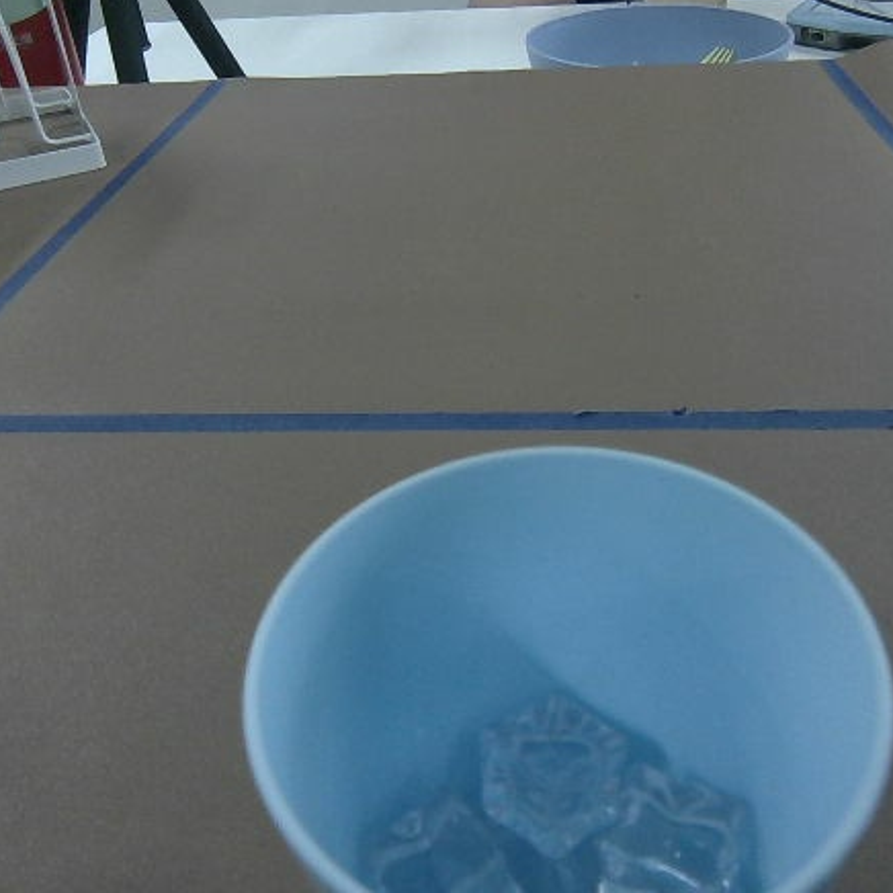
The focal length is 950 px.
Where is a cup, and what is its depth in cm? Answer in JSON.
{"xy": [617, 580], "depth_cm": 15.4}
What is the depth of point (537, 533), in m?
0.152
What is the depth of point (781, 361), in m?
0.325
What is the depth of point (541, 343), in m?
0.343
